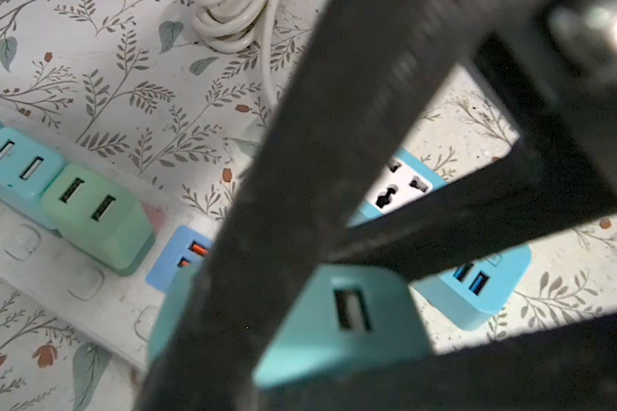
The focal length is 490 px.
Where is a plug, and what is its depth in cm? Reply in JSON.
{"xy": [95, 210], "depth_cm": 22.1}
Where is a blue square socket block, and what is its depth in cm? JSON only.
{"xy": [17, 164], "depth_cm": 23.2}
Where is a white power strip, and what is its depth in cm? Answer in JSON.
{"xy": [109, 304], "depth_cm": 24.5}
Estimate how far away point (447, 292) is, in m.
0.259
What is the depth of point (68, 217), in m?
0.219
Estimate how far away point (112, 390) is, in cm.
25.3
